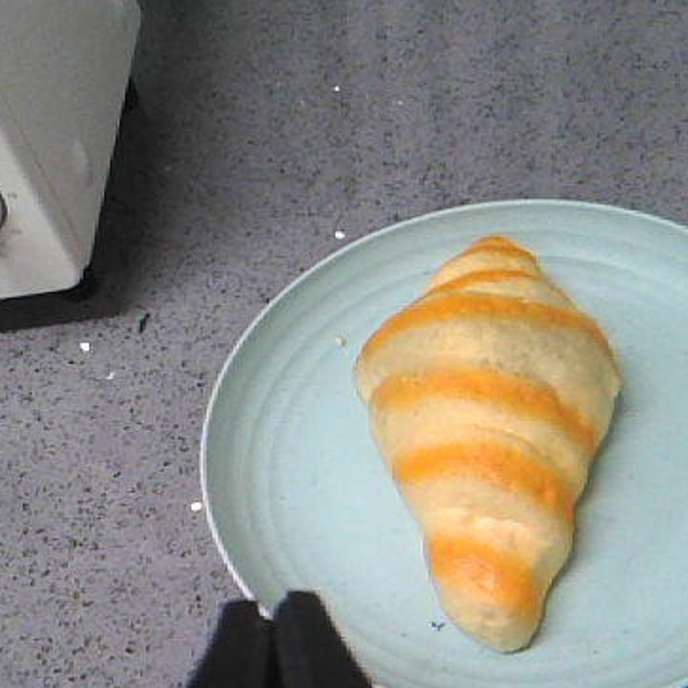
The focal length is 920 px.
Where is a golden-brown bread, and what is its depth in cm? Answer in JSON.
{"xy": [488, 385], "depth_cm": 28.3}
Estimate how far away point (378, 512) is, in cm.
31.5
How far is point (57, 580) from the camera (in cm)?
33.1
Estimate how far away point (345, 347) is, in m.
0.361
